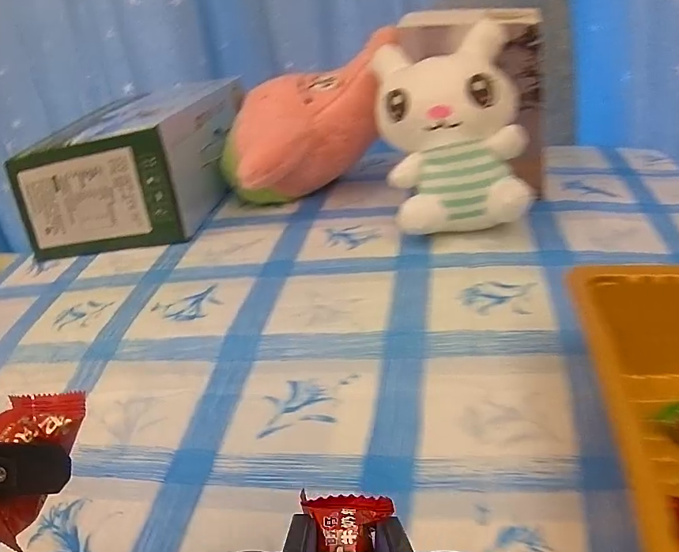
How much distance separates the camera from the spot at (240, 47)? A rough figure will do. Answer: 34 inches
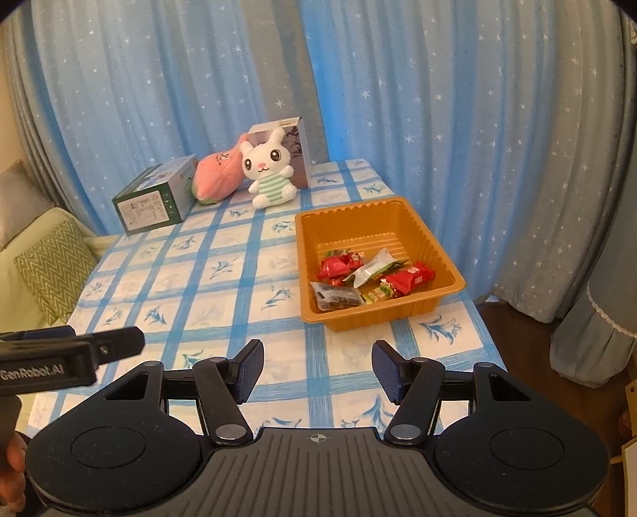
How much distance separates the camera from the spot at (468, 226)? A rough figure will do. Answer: 40 inches
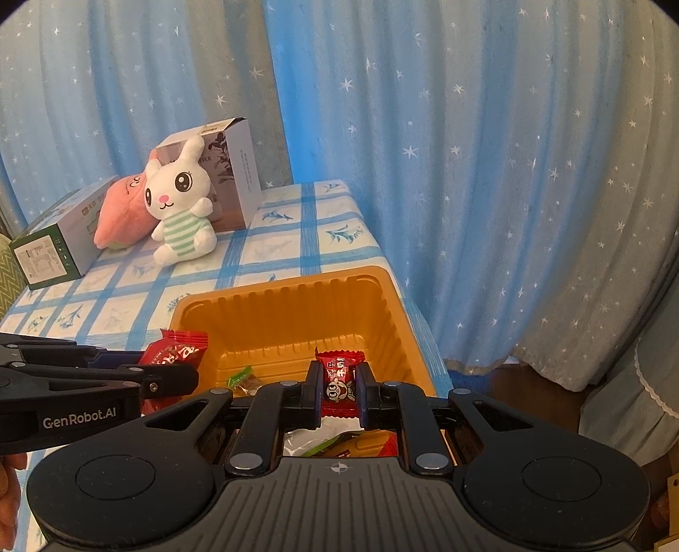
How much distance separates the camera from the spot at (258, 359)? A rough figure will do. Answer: 12 inches
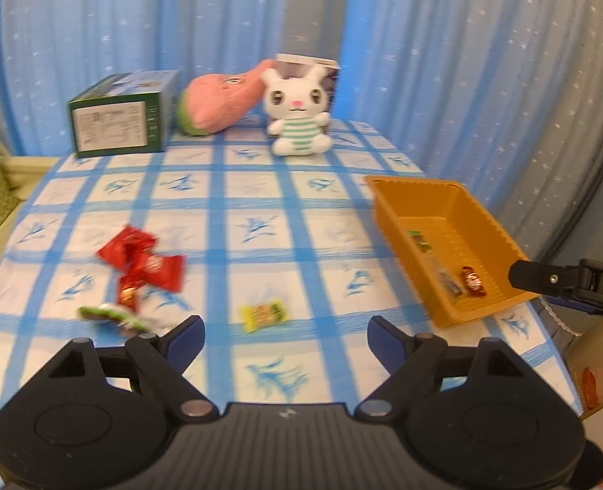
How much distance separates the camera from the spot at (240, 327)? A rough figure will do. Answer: 12 inches
